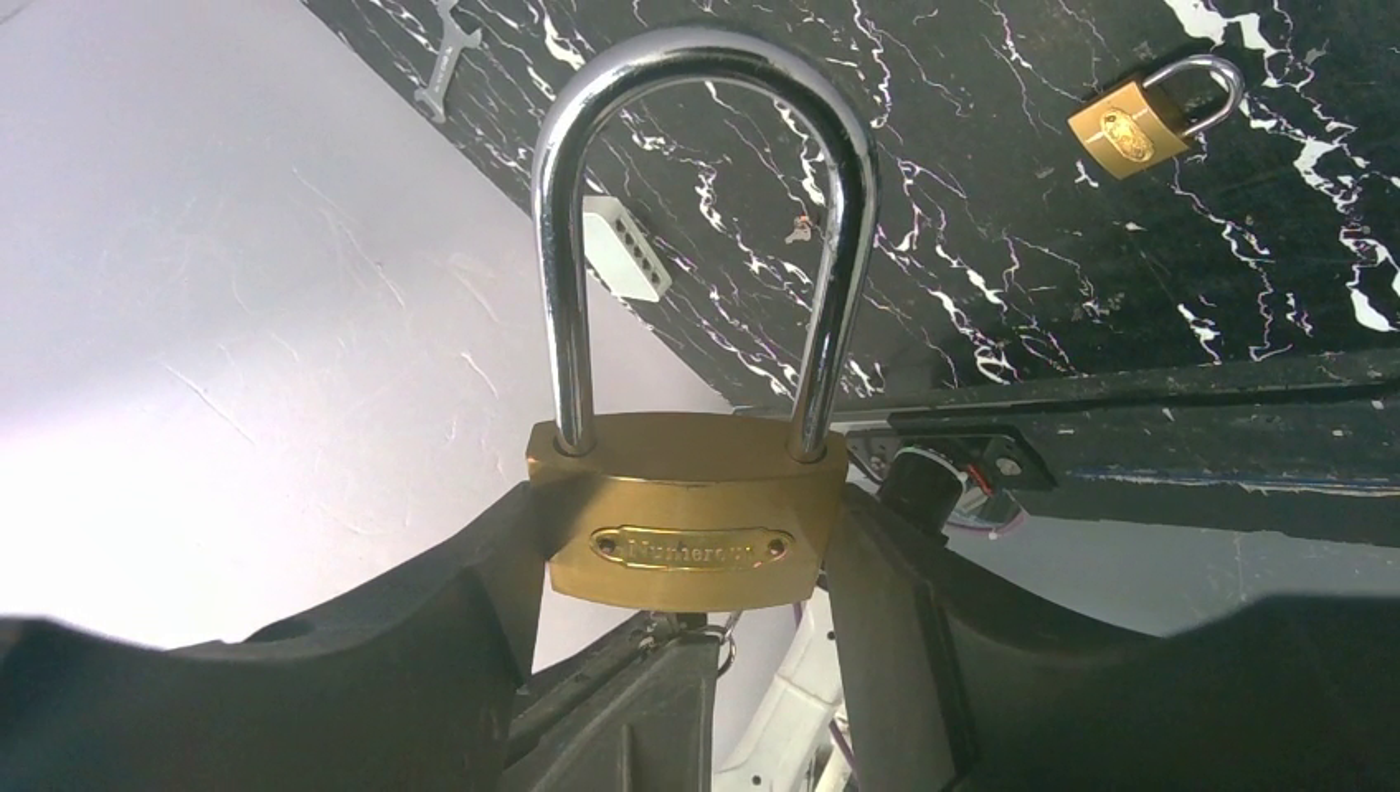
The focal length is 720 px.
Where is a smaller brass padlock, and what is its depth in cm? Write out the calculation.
Pixel: (1135, 132)
Edge pixels: (1145, 79), (1181, 152)
Size in pixels = √((1181 - 1145)² + (152 - 79)²) = 81 px
Physical size ≈ 3.2 cm
Distance from the camera = focal length × physical size / size in pixels = 720 × 3.2 / 81 = 28.4 cm
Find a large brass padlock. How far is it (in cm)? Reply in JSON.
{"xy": [687, 502], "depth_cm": 12.8}
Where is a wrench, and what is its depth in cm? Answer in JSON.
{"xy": [459, 40], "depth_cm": 53.0}
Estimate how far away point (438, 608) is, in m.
0.081
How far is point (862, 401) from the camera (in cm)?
62.6
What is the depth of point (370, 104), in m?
0.712
